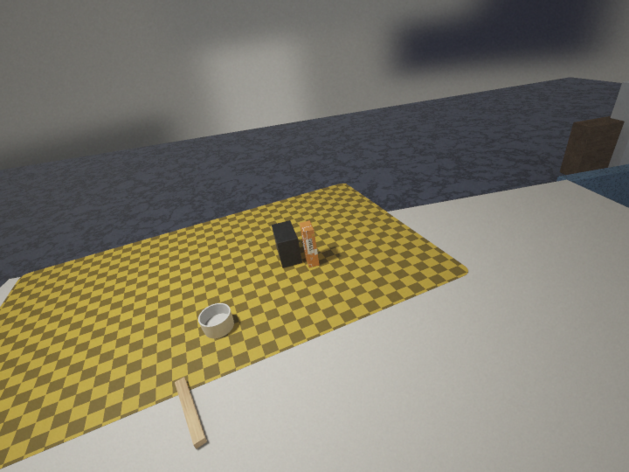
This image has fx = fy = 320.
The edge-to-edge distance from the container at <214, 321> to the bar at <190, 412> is 6 centimeters.
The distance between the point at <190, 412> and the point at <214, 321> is 12 centimeters.
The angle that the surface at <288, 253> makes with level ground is 90°.
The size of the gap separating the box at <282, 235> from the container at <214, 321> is 11 centimeters.
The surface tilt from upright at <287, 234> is 90°.
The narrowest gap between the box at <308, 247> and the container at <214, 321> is 14 centimeters.
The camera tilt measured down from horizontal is 31°.
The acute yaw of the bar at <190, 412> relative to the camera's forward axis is 28°.
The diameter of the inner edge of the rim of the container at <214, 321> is 4 centimeters.
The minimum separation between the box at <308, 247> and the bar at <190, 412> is 22 centimeters.
